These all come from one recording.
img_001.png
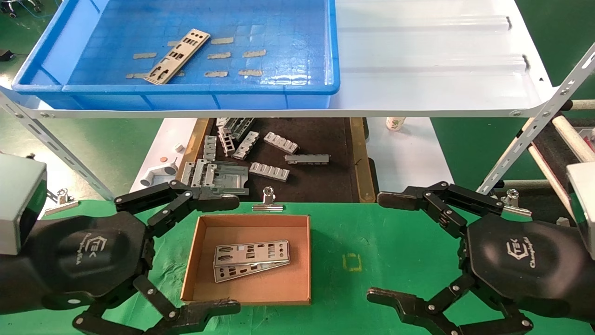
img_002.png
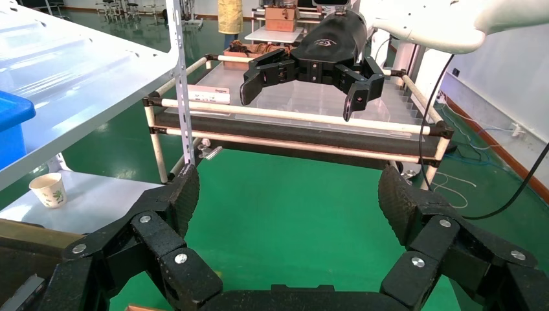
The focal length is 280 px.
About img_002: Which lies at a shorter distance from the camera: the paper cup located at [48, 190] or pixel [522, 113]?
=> the paper cup located at [48, 190]
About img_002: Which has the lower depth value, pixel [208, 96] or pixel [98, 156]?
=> pixel [208, 96]
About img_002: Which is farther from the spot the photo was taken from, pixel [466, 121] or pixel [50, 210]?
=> pixel [466, 121]
